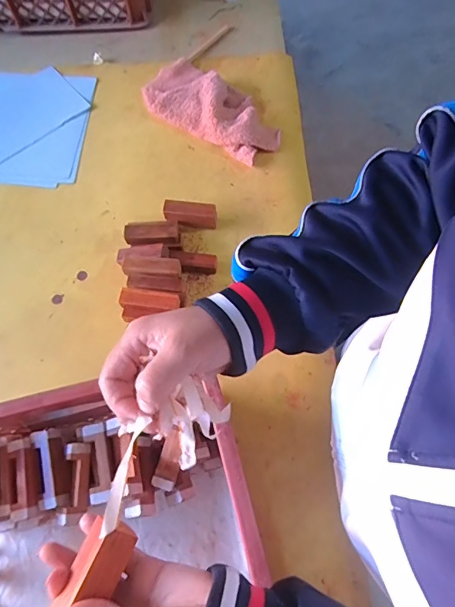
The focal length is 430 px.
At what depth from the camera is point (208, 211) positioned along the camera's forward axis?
2.094 feet

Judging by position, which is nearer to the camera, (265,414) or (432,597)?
(432,597)

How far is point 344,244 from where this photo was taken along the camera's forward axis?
1.004 feet

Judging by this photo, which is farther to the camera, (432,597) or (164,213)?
(164,213)

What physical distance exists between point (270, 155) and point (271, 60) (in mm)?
211

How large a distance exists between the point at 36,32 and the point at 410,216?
2.785ft

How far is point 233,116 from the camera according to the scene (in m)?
0.74

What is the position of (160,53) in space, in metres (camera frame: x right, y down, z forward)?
(-0.126, -0.474, 0.819)

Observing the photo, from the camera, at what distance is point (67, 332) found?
620 millimetres

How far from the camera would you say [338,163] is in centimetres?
150.4

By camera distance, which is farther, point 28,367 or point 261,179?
point 261,179

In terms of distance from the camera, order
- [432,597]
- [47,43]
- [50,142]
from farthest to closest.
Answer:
[47,43] → [50,142] → [432,597]

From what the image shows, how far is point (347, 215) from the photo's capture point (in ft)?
1.05

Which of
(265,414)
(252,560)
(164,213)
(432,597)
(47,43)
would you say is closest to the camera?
(432,597)

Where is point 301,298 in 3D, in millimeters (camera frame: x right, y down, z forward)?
(50, -3, 292)

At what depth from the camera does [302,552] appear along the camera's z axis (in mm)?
514

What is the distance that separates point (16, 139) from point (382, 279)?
0.70m

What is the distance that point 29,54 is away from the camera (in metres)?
0.81

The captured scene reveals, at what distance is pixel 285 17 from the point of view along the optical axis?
183.3 centimetres

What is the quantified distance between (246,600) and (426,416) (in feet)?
0.50

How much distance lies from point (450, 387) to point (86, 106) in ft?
2.51

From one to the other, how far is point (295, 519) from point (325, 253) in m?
0.37

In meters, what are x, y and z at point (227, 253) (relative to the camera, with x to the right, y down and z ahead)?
(0.000, -0.075, 0.654)
